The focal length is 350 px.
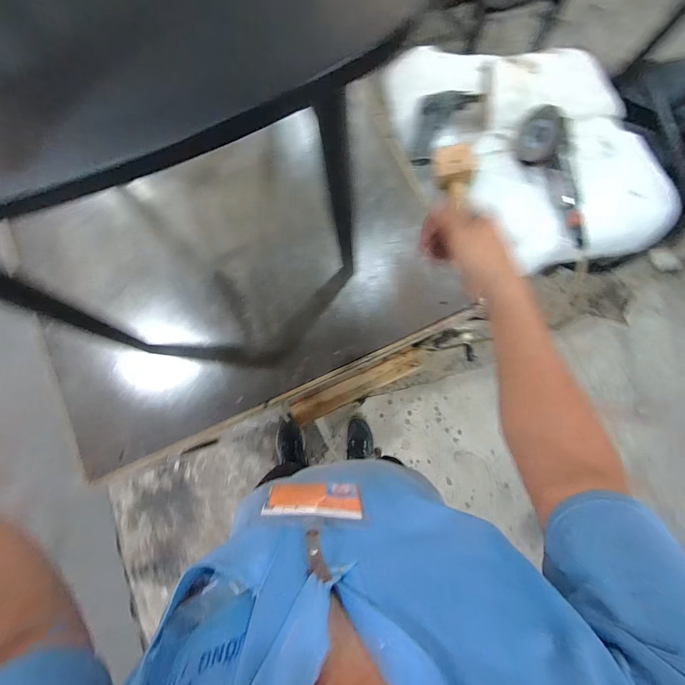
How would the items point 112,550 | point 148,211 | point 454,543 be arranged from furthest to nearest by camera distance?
point 112,550 > point 148,211 > point 454,543

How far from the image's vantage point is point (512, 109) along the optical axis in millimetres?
744

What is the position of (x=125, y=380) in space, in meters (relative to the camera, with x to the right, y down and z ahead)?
(-0.395, 0.068, 0.630)

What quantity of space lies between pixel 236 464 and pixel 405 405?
670 mm

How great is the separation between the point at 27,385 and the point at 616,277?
7.489 feet

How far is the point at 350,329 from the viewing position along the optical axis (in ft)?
2.20

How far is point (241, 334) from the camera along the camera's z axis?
672mm

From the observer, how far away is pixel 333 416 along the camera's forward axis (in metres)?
1.31

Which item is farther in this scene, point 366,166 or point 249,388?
point 366,166

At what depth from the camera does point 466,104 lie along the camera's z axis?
72.5 cm

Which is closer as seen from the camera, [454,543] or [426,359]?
[454,543]

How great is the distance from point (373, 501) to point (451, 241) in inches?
11.08

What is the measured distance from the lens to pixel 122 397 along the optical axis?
24.74 inches

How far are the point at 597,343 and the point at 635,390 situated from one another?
0.24m

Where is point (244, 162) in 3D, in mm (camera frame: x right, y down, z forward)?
(-201, -369, 708)

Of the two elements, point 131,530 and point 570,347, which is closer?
point 131,530

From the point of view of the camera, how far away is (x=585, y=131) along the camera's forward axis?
2.544ft

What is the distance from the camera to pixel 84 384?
62.4 centimetres

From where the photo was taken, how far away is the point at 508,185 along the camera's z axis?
750 millimetres

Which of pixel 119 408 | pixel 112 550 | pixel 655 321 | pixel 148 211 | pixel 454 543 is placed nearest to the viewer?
pixel 454 543

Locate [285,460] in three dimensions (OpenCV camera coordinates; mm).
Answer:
(-205, 425, 1242)

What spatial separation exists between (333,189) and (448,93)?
49.9 cm

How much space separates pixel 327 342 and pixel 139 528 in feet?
3.52
